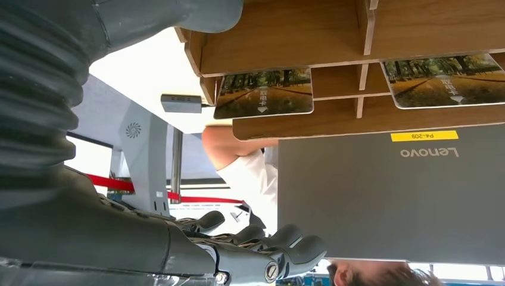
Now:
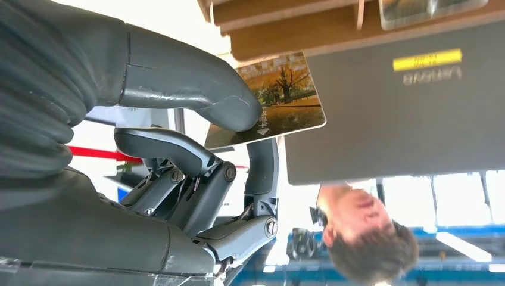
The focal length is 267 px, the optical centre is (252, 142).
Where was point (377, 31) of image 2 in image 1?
[377, 119]
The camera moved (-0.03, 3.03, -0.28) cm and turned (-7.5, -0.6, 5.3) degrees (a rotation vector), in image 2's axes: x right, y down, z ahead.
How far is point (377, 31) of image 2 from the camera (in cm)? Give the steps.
Match in image 1: (377, 119)
Lens distortion: small
Corrected for the turn = (377, 119) rotated by (7.5, 0.6, -5.3) degrees = (379, 71)
Shift in y = 71 - 31 = 40 px
Pixels from centre = 71 - 142 = -71 px
Depth = (focal length · move down - pixels from centre · move ahead) / shift = (267 · 3.03 - (-71) · (-0.28)) / 40 = (809.01 - 19.88) / 40 = 789.13 / 40 = 19.7 cm
